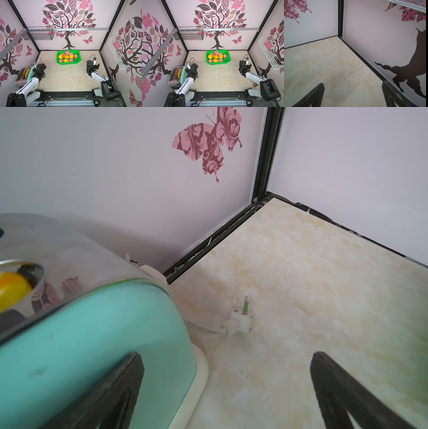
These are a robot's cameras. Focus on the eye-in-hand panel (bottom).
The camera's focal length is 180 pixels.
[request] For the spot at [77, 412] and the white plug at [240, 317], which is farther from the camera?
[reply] The white plug at [240, 317]
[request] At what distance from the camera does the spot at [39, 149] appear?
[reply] Approx. 179 millimetres
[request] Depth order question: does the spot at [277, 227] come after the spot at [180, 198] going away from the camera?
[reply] Yes
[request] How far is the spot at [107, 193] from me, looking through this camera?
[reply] Approx. 241 millimetres
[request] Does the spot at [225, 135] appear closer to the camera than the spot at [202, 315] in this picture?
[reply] No
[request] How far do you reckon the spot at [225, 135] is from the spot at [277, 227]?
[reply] Approx. 210 millimetres
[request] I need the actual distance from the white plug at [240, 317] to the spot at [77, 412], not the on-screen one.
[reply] Approx. 202 millimetres
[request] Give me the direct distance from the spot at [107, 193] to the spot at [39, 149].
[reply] Approx. 69 millimetres
